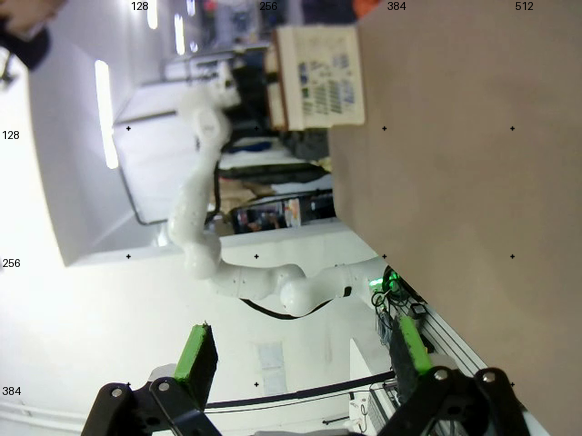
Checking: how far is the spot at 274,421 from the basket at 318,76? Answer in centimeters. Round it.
Roughly 214 cm
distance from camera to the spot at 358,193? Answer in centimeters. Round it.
Roughly 93 cm
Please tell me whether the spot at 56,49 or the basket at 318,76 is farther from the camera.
The spot at 56,49
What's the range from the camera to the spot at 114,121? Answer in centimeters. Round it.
Roughly 214 cm
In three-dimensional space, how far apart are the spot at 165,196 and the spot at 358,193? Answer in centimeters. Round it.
Roughly 175 cm
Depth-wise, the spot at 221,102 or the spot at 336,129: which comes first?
The spot at 221,102
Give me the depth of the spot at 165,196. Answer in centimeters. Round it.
Roughly 227 cm
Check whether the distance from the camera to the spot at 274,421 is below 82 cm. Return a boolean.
False
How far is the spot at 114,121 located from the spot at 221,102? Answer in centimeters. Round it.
Roughly 176 cm
